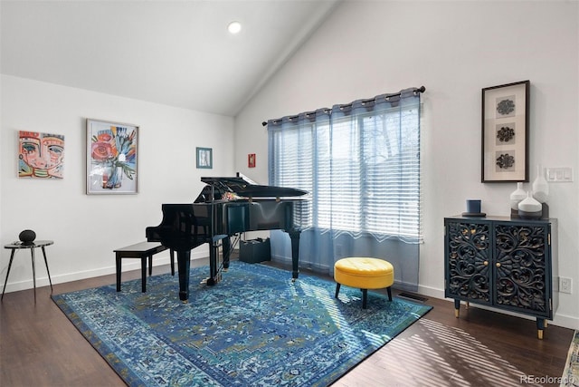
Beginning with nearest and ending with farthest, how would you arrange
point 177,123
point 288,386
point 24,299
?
point 288,386, point 24,299, point 177,123

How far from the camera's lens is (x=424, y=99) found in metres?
3.23

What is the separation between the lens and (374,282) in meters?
2.79

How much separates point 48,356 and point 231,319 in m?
1.22

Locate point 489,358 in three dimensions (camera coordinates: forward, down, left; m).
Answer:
(2.02, 1.04, -1.27)

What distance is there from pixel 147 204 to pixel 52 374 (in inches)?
113

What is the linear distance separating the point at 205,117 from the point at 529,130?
4.25 m

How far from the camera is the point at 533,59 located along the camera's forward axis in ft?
8.56

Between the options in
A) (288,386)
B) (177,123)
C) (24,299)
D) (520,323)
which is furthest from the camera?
(177,123)

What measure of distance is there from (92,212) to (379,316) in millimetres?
3575

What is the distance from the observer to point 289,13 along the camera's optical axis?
12.8 ft

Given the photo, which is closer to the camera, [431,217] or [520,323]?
[520,323]

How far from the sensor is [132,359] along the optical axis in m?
2.01

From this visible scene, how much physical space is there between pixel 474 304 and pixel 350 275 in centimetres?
109

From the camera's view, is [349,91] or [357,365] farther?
[349,91]

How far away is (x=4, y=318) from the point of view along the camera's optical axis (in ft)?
8.84

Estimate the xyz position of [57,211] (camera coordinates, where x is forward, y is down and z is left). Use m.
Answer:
(3.72, 0.21, 2.71)

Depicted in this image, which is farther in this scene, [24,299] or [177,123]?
[177,123]

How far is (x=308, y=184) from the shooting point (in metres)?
4.32

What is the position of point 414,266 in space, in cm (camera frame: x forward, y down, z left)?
(330, 75, -130)

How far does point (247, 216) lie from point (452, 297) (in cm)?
202

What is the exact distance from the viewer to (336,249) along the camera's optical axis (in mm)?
3949

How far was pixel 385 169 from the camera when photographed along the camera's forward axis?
347 centimetres
